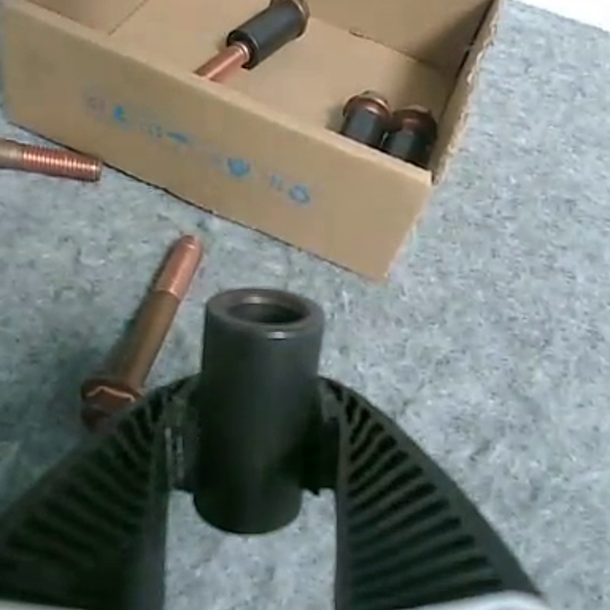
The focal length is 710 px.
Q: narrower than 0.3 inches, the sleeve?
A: no
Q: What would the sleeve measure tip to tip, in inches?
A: 1.6 inches
